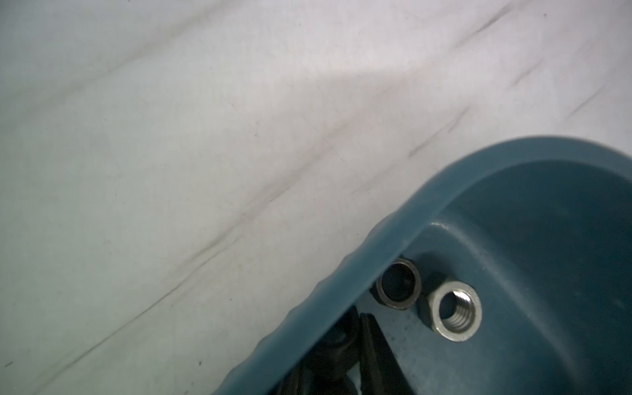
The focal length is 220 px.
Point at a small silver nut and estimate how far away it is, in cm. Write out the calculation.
Pixel: (457, 327)
Endpoints: (432, 330), (473, 289)
Size in the image = sqrt((473 - 432)^2 + (330 - 289)^2) = 58 px
True size: about 2.5 cm
Distance = focal length * true size / size in the image = 220 * 2.5 / 58 = 9.5 cm
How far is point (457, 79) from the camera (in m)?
0.120
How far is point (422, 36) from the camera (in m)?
0.120
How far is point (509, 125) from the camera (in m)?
0.121
